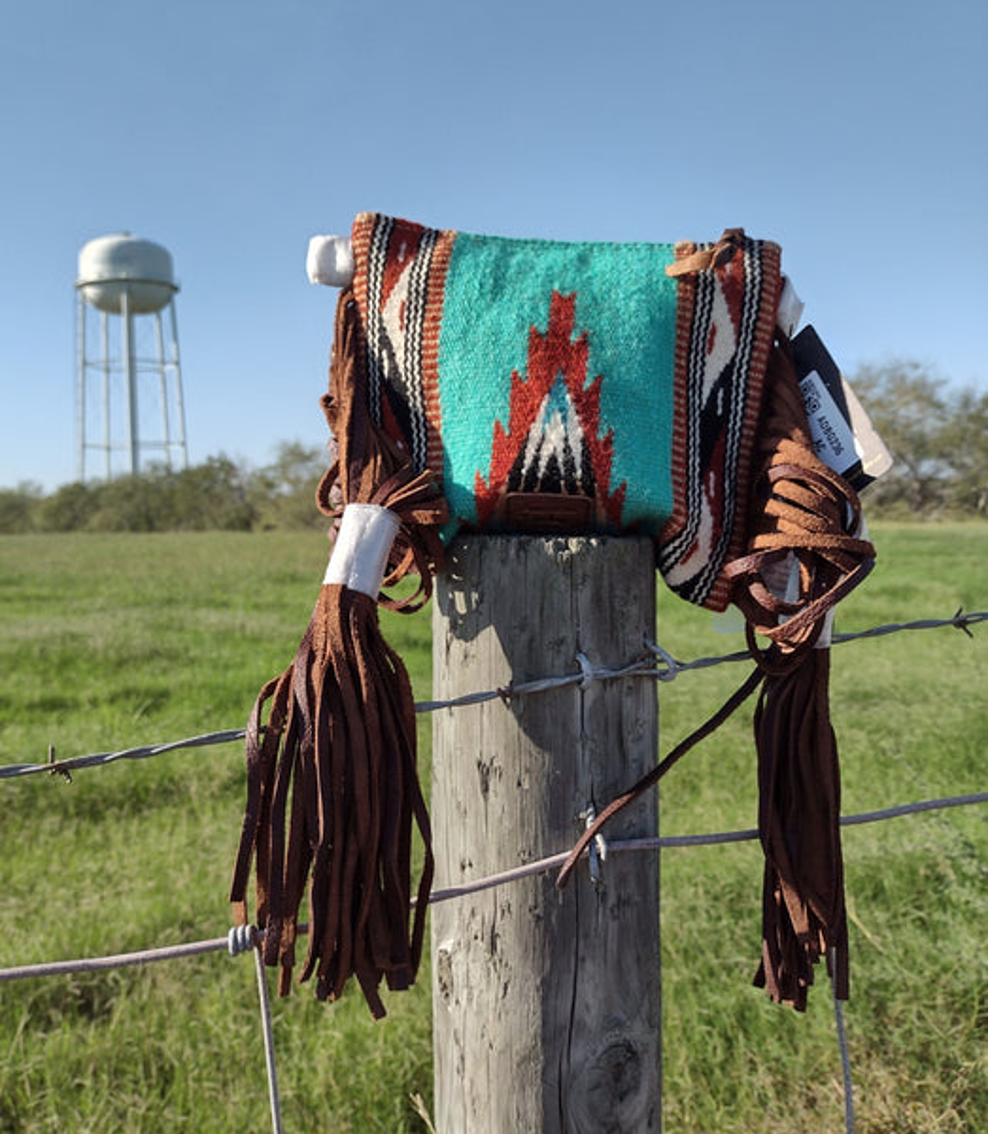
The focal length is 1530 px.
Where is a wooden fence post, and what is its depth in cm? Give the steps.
Location: (528, 804)
Edges: (539, 537), (545, 1133)
Apparent size = √((545 − 539)² + (1133 − 537)²) = 596 px
Physical size ≈ 33.2 cm
Depth = focal length × physical size ÷ apparent size = 1530 × 33.2 ÷ 596 = 85.2 cm
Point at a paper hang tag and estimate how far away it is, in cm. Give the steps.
Location: (837, 414)
Edges: (800, 331), (869, 482)
Apparent size = √((869 − 800)² + (482 − 331)²) = 166 px
Physical size ≈ 9.5 cm
Depth = focal length × physical size ÷ apparent size = 1530 × 9.5 ÷ 166 = 87.6 cm
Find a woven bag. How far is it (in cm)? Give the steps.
Location: (550, 458)
Edges: (374, 1013), (669, 248)
Apparent size = √((669 − 374)² + (1013 − 248)²) = 820 px
Physical size ≈ 45.8 cm
Depth = focal length × physical size ÷ apparent size = 1530 × 45.8 ÷ 820 = 85.5 cm
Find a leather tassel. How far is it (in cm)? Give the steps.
Location: (344, 741)
Edges: (327, 996), (350, 299)
Apparent size = √((350 − 327)² + (996 − 299)²) = 697 px
Physical size ≈ 36.8 cm
Depth = focal length × physical size ÷ apparent size = 1530 × 36.8 ÷ 697 = 80.8 cm
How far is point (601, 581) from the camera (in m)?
0.85
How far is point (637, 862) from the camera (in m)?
0.87
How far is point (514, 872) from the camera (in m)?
0.84
